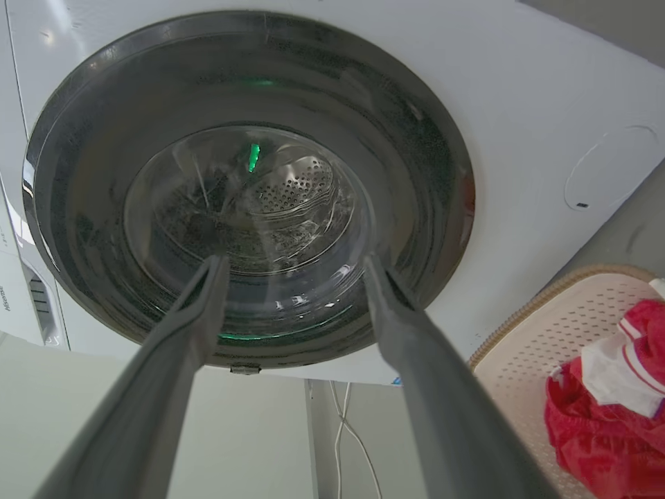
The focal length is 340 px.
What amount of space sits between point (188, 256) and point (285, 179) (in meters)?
0.176

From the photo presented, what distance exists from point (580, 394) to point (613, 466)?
0.097 metres

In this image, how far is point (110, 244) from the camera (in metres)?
0.371

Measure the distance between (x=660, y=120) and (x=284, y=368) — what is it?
1.935 feet

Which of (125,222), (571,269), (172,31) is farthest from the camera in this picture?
(571,269)

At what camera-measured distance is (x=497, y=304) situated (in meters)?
0.575

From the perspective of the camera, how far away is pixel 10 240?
1.234 ft

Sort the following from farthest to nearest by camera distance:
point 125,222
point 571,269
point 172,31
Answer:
point 571,269
point 125,222
point 172,31

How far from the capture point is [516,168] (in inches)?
16.38

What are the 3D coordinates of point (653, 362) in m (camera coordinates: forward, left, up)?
(0.362, -0.316, -0.112)

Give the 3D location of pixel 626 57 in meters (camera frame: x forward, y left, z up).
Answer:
(0.360, -0.294, 0.192)

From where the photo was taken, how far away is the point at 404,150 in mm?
336

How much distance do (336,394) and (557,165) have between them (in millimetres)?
1141

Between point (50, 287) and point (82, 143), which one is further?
point (50, 287)

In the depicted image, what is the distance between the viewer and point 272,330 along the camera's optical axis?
0.521 metres

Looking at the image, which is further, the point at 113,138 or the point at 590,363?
the point at 590,363

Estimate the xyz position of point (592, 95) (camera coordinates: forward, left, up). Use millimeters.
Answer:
(380, -271, 161)

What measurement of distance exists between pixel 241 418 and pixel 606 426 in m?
1.187

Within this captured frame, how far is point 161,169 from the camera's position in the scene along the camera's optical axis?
1.116 ft

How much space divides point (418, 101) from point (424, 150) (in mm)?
45

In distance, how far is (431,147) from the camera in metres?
0.338

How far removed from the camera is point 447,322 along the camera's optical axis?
0.579 metres

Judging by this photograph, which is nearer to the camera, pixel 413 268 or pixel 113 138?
pixel 113 138
